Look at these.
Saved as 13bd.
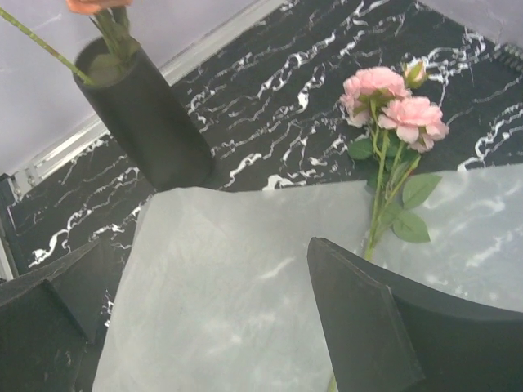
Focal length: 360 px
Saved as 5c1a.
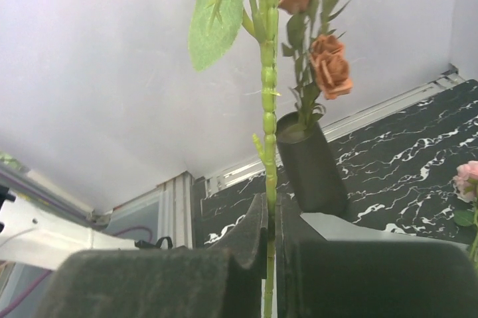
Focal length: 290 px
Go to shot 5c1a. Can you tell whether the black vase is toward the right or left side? right
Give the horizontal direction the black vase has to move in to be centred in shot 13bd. right
